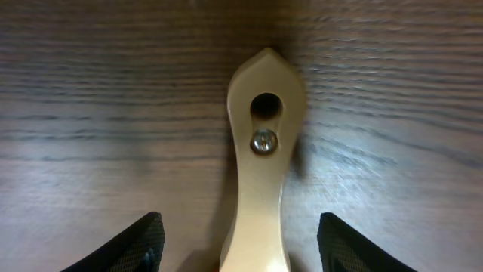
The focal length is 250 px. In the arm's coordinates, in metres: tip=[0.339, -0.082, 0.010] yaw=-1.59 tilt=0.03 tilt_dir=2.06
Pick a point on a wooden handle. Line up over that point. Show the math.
Wooden handle: at (262, 112)
Going straight down, the gripper lands at: (239, 216)
Offset right in the image ≈ 0.007 m
Offset up in the image ≈ 0.043 m
Image right, in the arm's axes = (cos(yaw), sin(yaw)) = (cos(-1.59), sin(-1.59)) = (-0.019, -1.000)
Image up, in the arm's axes = (-sin(yaw), cos(yaw)) = (1.000, -0.019)
Move = offset right · image right + offset up · image up = 0.007 · (-0.019, -1.000) + 0.043 · (1.000, -0.019) = (0.043, -0.008) m
Goal = tip + move = (0.339, -0.082) + (0.043, -0.008) = (0.382, -0.090) m
Length of the move = √(0.043² + (-0.008)²) = 0.044 m
Already lined up (within 0.02 m)? 0.044 ≥ 0.02, so no
